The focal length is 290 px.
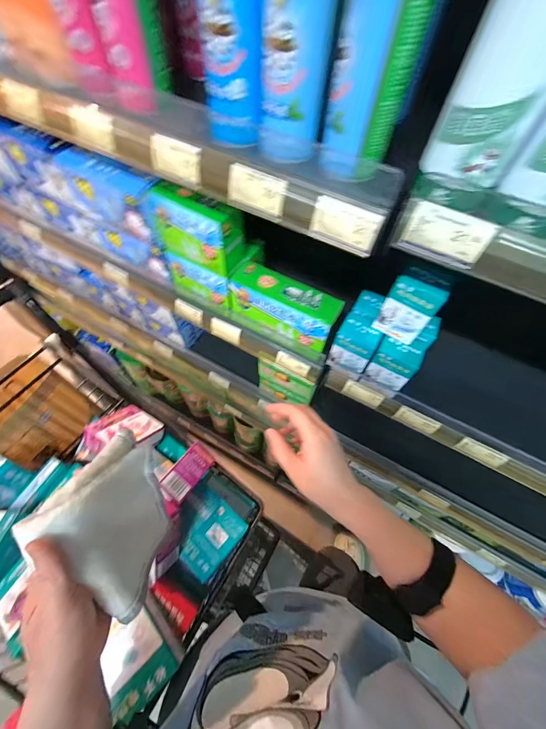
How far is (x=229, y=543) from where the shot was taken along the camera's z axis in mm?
483

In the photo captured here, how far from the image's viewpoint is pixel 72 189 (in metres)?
0.509

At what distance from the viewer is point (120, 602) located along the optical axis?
0.249 m

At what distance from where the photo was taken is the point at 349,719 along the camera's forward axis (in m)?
0.208

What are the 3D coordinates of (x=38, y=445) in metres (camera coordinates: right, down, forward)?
(-0.547, 0.189, 0.680)

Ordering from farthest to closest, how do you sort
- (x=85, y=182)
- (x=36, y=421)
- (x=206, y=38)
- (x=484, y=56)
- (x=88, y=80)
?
(x=36, y=421) → (x=85, y=182) → (x=88, y=80) → (x=206, y=38) → (x=484, y=56)

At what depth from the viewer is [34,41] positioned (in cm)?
35.0

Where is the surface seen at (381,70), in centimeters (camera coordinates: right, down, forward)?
(8.2, -22.3, 22.1)

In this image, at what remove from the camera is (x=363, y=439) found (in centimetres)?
169.3

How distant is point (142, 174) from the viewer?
44.1cm

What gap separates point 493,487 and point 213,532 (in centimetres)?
102.1

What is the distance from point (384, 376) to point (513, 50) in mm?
362

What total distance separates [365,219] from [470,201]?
0.091 m

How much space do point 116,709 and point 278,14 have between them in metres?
0.710

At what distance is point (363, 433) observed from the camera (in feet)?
5.567

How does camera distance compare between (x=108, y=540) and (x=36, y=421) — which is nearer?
(x=108, y=540)

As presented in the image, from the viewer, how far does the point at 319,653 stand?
0.323m

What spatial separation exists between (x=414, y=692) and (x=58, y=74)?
0.746 meters

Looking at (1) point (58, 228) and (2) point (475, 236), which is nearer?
(2) point (475, 236)

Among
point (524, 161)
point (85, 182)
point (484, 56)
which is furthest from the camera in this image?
point (85, 182)

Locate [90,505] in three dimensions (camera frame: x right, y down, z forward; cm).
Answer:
(-15.6, 12.1, 25.0)

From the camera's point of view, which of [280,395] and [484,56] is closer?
[484,56]

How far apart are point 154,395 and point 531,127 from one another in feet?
4.986
